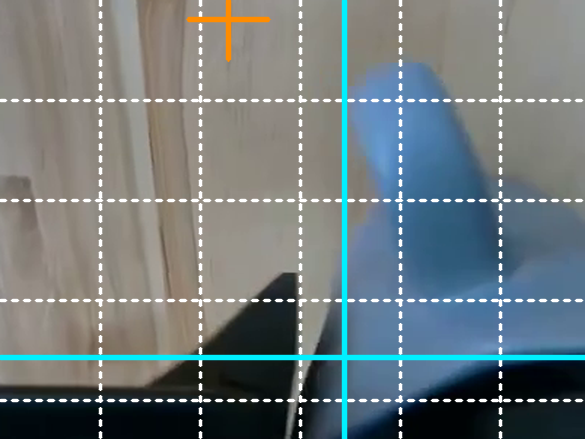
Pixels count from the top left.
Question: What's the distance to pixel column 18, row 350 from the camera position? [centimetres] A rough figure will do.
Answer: 19

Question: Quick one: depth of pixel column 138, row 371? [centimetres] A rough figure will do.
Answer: 18

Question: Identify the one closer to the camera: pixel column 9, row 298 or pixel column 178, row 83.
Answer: pixel column 178, row 83

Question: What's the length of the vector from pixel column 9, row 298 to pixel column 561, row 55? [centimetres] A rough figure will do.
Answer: 20

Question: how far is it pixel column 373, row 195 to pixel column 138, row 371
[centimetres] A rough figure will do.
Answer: 11

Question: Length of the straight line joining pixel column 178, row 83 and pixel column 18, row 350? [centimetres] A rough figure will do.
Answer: 13

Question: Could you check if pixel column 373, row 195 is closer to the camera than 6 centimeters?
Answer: No

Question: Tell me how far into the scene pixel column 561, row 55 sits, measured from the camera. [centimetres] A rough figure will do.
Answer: 13

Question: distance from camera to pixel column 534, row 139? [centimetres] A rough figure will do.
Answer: 14

